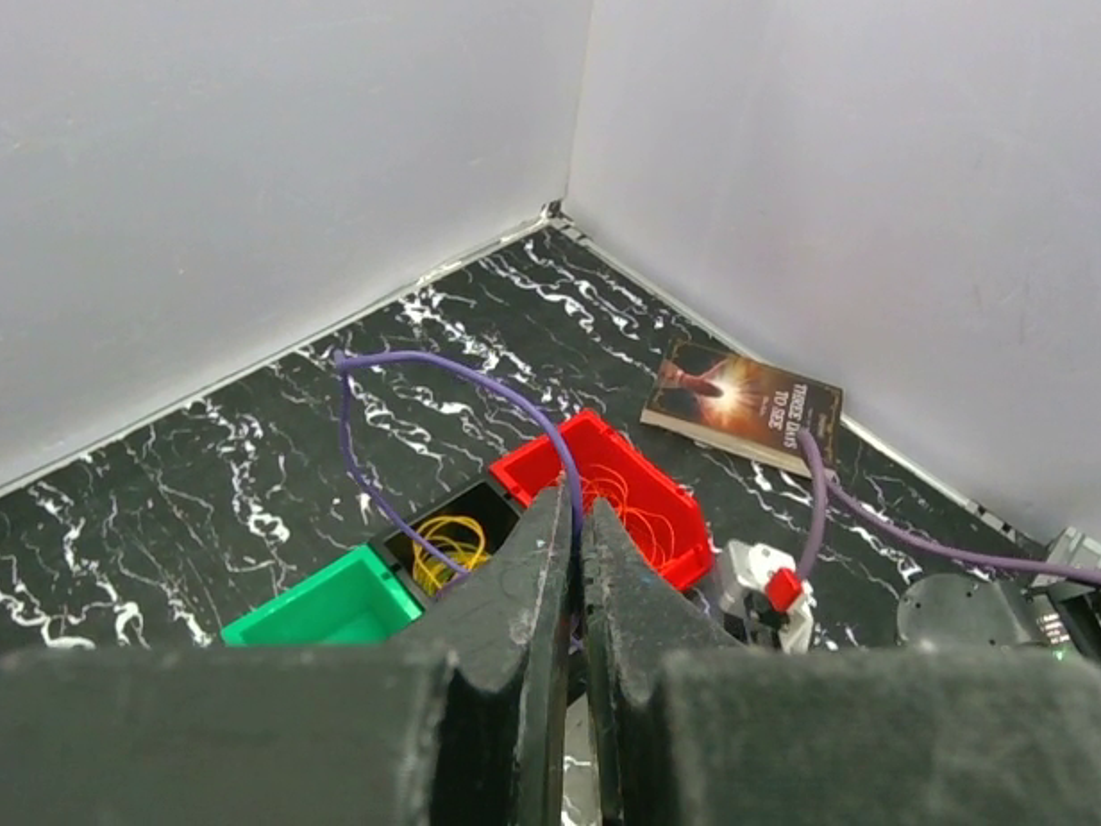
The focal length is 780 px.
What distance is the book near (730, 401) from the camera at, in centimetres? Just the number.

86.1

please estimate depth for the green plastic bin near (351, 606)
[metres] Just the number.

0.625

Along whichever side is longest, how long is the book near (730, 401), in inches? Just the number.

8.1

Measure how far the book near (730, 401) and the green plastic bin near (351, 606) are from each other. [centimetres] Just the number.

45.4

